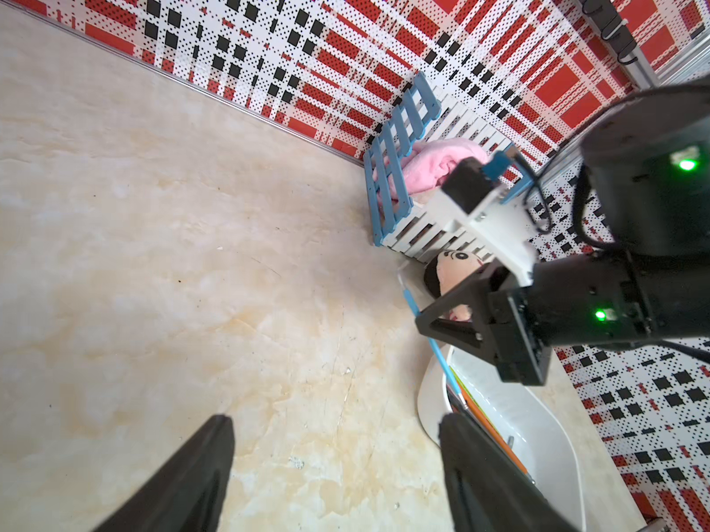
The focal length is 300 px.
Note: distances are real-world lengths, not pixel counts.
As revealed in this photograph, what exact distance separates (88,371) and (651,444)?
988 mm

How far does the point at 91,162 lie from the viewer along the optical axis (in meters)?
0.33

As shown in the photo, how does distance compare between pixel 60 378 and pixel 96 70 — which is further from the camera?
pixel 96 70

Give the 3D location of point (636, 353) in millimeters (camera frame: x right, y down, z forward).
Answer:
(624, 182, 722)

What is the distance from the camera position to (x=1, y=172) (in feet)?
0.88

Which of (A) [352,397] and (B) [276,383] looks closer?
(B) [276,383]

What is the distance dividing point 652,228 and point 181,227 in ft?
1.36

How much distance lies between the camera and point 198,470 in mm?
71

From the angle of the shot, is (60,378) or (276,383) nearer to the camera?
(60,378)

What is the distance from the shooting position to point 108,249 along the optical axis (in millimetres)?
291

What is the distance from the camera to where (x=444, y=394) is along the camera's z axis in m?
0.38

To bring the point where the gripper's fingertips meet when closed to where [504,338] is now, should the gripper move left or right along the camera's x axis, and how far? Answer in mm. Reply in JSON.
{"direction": "right", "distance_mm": 110}

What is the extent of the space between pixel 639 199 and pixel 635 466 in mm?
825

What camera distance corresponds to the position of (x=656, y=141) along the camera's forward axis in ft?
0.48

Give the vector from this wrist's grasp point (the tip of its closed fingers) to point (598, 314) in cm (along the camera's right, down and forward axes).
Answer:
(15.5, -2.2, 9.9)

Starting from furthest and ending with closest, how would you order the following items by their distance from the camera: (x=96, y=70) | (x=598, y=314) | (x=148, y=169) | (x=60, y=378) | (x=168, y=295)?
(x=96, y=70)
(x=148, y=169)
(x=168, y=295)
(x=60, y=378)
(x=598, y=314)

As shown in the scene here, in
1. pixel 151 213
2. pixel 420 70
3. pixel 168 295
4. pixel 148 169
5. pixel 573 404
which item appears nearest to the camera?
pixel 168 295

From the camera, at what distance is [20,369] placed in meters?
0.21

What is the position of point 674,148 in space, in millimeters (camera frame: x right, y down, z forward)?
(139, -48, 141)

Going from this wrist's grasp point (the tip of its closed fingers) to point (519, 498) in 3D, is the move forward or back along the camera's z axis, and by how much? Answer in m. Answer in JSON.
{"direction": "back", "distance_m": 0.031}

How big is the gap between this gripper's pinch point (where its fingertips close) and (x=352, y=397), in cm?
29.7

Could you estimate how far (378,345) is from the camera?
0.45 metres

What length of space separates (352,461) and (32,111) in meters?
0.53

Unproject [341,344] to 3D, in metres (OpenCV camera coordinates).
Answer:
(-0.020, 0.100, 0.406)

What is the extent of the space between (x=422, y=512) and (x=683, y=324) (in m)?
0.31

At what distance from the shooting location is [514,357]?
214mm

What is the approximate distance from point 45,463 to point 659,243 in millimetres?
401
